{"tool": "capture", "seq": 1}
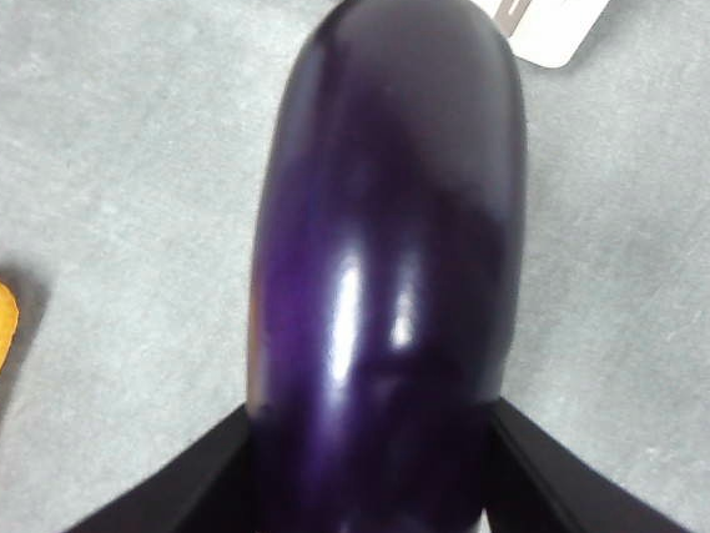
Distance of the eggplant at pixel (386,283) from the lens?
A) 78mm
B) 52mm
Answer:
A
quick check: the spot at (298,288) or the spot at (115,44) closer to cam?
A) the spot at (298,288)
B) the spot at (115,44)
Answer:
A
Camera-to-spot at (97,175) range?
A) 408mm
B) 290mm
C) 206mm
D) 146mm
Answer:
B
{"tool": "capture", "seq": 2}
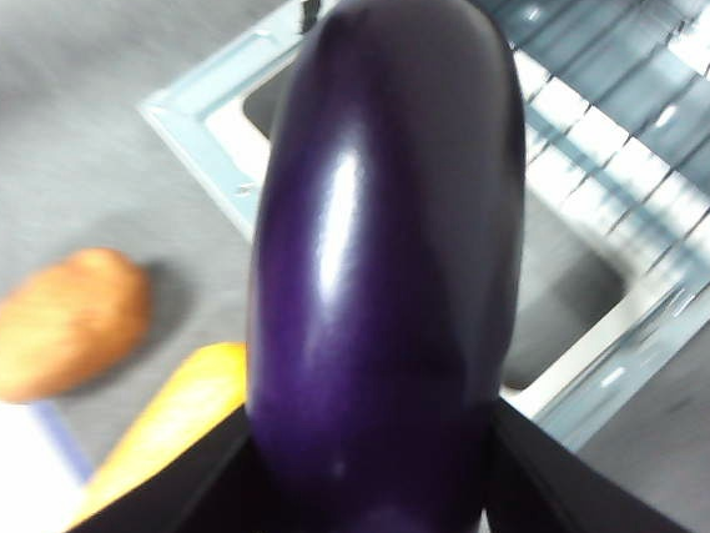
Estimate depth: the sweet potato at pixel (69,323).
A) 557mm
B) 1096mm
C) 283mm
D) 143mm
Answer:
C
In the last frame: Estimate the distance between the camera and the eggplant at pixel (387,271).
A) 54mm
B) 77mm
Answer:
B
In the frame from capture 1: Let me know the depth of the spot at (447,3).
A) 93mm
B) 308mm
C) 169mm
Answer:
A
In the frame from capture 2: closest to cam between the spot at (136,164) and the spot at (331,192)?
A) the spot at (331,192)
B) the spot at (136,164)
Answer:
A
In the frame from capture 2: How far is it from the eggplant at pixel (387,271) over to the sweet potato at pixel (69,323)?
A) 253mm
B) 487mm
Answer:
A
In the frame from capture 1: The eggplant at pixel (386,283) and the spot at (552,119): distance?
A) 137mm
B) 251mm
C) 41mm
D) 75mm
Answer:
B
